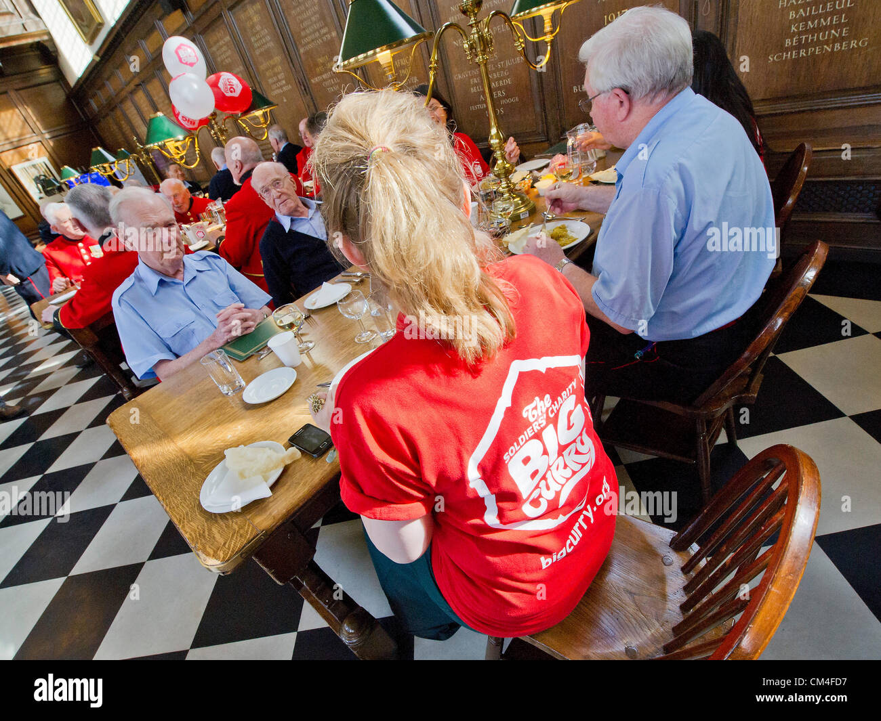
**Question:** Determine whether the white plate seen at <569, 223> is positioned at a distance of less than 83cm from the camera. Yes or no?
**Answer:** No

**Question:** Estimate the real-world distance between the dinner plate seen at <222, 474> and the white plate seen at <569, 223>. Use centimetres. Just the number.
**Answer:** 121.1

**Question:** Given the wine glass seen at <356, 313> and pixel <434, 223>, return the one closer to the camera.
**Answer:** pixel <434, 223>

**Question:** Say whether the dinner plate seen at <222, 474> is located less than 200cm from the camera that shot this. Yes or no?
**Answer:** Yes

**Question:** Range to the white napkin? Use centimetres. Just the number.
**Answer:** 97.5

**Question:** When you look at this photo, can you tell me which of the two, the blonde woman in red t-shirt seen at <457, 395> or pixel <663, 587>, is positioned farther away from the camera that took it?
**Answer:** pixel <663, 587>

